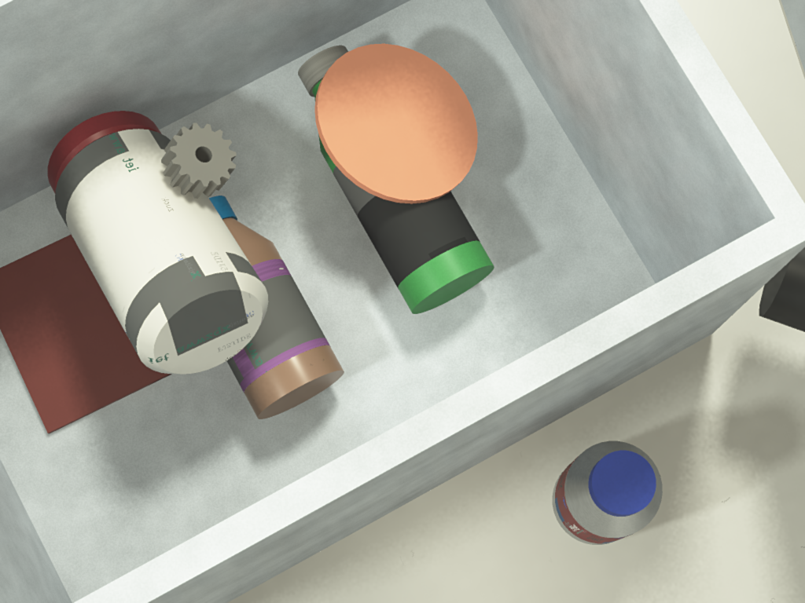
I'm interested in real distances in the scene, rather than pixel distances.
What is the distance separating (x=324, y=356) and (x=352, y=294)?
60mm

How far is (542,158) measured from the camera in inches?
33.84

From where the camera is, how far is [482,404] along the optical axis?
61.2cm

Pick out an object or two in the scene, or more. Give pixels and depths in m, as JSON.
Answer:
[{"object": "gear", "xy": [198, 160], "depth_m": 0.743}, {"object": "coaster", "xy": [395, 123], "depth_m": 0.808}]

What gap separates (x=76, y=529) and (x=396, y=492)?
7.60 inches

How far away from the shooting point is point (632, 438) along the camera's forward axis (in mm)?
830

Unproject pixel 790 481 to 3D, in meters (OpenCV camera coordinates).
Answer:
(0.206, 0.096, 0.826)

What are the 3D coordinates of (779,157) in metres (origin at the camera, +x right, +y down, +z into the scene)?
(0.209, -0.080, 0.863)

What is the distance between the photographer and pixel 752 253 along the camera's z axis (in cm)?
62.5

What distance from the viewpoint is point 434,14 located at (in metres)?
0.88

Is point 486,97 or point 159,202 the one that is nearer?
point 159,202

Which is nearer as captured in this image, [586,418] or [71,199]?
[71,199]

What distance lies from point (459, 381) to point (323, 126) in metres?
0.16

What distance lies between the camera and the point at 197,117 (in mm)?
863

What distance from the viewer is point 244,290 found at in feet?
2.39

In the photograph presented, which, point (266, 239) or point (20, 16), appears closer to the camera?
point (20, 16)

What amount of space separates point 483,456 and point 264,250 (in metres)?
0.15

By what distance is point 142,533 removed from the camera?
0.81 metres
